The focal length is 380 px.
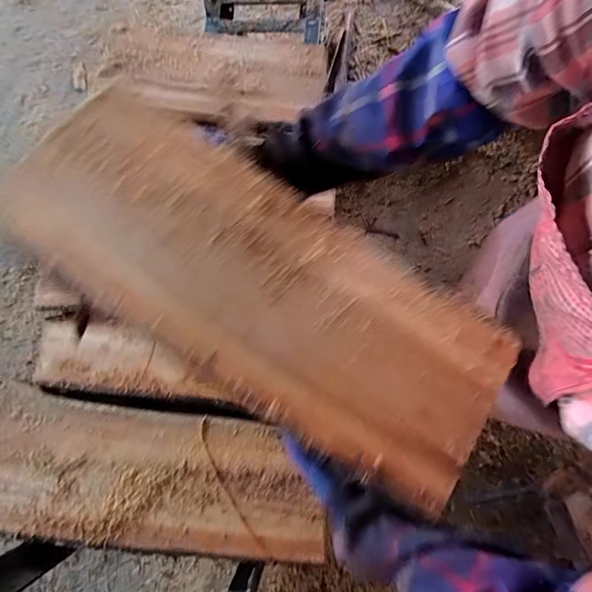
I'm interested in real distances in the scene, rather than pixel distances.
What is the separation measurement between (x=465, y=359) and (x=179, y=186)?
338mm

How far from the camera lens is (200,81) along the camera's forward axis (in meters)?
0.82

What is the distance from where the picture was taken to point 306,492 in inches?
25.38

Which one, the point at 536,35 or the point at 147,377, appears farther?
the point at 147,377

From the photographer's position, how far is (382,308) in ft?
1.22

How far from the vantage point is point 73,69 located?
67.71 inches

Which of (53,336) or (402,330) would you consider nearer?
(402,330)

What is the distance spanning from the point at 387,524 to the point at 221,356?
0.705ft

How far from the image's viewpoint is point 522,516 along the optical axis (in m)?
1.26

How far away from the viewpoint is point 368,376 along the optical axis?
358 mm

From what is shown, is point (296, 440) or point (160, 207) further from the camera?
point (160, 207)

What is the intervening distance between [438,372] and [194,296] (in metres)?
0.25

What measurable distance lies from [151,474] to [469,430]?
1.846 feet

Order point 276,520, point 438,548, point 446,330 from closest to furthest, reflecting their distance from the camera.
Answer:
point 438,548
point 446,330
point 276,520

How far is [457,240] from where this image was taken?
4.499ft

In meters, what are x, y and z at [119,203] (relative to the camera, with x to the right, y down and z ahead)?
(-0.184, -0.096, 0.395)

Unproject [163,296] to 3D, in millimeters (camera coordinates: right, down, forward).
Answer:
(-128, 1, 368)

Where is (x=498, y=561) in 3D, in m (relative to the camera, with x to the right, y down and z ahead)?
(0.154, 0.202, 0.288)

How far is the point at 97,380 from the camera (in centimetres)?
71.8

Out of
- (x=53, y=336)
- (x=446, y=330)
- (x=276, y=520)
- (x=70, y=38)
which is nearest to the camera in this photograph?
(x=446, y=330)

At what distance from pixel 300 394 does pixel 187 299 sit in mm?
141

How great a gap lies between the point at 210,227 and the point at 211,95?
55.5cm

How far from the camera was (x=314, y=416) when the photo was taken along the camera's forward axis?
13.67 inches
